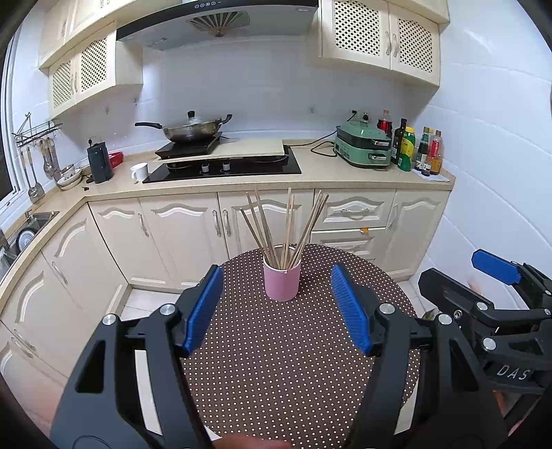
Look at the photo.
Does the spot at pixel (193, 200) lie farther from the camera than the spot at pixel (116, 124)? (Y/N) N
From the viewpoint of this shot, is the spot at pixel (173, 248) under 2000mm away? (Y/N) Y
What distance is there between the spot at pixel (116, 124) and the spot at pixel (173, 248)? I need it in mm. about 1037mm
How far off is the spot at pixel (246, 387) from whoever took this picture? I need it in mm. about 281mm
distance from the spot at pixel (193, 200) to the spot at pixel (370, 192)? I need it in mm. about 765mm
Estimate the real-world distance between the spot at pixel (246, 387) and the spot at pixel (96, 203). I need it in mm. about 1098mm
